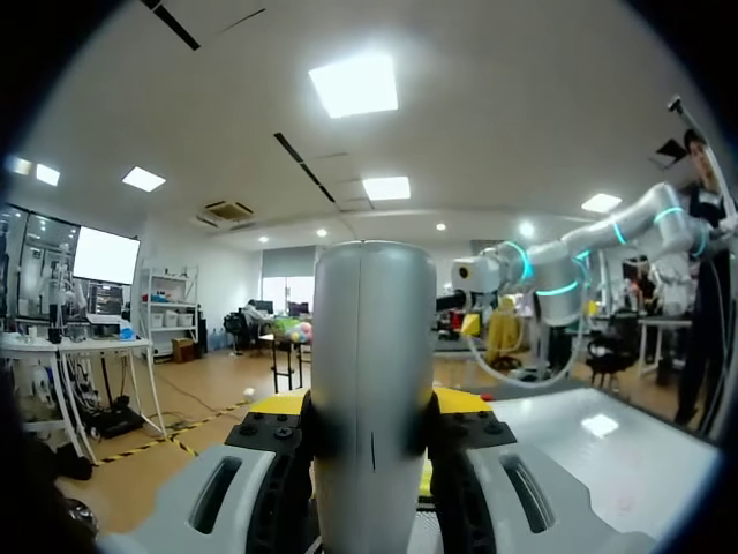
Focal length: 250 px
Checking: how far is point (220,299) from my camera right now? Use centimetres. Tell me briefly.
The estimated depth of point (220,299) from the camera is 450.4 cm.
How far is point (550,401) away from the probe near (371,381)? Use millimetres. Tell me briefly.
Taking depth into account, point (550,401) and the probe near (371,381) are 636 mm apart.
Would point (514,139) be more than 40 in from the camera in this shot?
Yes.
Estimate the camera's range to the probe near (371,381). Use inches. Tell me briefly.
The distance between the lens and the probe near (371,381) is 3.0 in.
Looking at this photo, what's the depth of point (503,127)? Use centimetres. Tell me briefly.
The camera is separated from point (503,127) by 177.3 cm.
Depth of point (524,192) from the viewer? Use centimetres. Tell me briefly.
Point (524,192) is at a depth of 296.1 cm.
